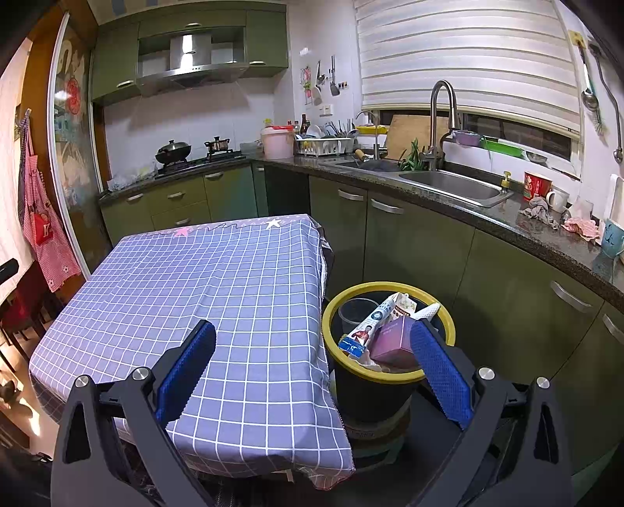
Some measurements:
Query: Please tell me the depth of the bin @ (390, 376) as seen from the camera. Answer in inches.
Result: around 11.2 inches
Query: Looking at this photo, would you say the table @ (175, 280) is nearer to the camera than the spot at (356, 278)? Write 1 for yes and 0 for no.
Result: 1
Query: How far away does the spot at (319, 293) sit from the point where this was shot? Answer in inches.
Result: around 16.6 inches
